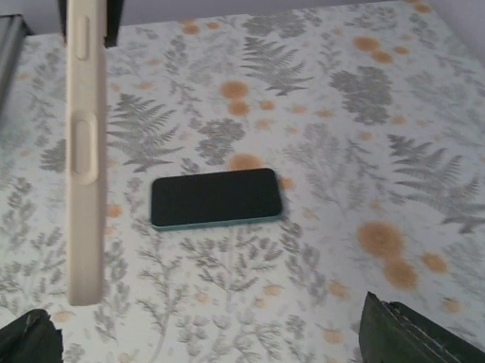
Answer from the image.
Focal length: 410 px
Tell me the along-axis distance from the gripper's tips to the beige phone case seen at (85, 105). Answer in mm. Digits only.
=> 66
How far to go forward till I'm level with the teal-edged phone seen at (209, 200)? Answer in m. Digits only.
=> 0.336
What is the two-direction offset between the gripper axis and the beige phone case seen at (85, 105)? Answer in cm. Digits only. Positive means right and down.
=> -4.7, -3.6
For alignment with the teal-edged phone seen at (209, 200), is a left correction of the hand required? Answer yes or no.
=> Yes
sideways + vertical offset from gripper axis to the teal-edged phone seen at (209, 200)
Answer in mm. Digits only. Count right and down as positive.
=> -11, 140
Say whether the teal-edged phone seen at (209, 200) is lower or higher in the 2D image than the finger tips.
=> Higher
